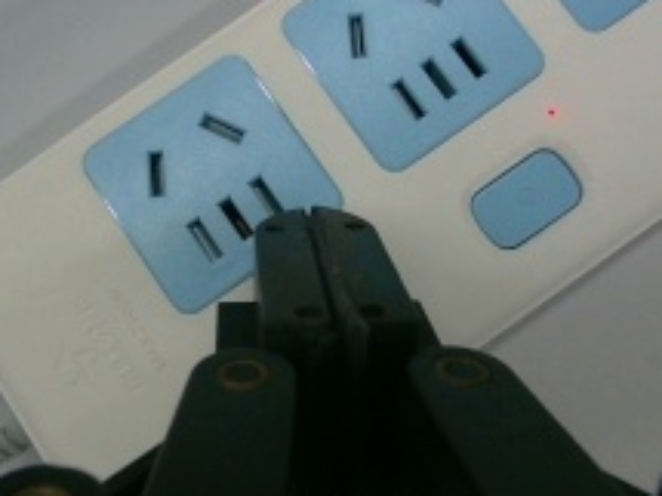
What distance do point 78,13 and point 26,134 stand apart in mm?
30

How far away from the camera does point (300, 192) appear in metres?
0.114

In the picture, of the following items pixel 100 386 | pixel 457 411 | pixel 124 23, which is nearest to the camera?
pixel 457 411

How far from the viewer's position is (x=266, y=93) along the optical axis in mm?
115

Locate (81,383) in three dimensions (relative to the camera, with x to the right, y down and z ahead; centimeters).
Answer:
(-4.2, 2.3, 11.0)

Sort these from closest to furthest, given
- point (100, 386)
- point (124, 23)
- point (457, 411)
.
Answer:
point (457, 411) < point (100, 386) < point (124, 23)

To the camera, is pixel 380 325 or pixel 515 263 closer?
pixel 380 325

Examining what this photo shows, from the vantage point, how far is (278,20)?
0.382 feet

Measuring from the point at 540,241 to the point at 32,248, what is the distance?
8.7 cm

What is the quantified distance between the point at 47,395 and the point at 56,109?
0.216 feet

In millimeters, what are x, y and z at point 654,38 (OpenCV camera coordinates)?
(55, -36, 119)

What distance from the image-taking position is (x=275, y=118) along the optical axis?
0.376ft

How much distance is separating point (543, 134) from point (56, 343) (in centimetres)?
9.0

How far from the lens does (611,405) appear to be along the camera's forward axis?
0.144 metres

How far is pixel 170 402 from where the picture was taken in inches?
4.35

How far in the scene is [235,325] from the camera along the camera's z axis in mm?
88

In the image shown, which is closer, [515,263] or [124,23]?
[515,263]

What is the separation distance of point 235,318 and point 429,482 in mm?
32

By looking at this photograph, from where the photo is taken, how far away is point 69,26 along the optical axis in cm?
14.3

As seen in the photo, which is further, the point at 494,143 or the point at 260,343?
the point at 494,143

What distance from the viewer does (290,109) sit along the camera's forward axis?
0.115 meters

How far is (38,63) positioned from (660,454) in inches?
6.11

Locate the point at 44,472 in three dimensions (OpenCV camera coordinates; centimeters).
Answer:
(-2.6, 2.0, 5.9)
